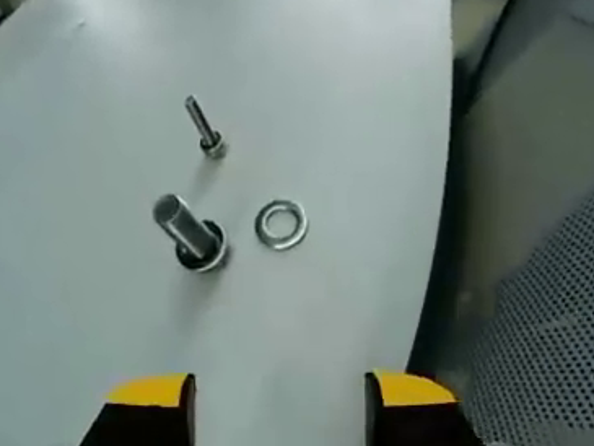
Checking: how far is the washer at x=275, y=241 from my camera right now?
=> 23.5 centimetres
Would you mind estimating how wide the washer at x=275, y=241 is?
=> 3.7 centimetres
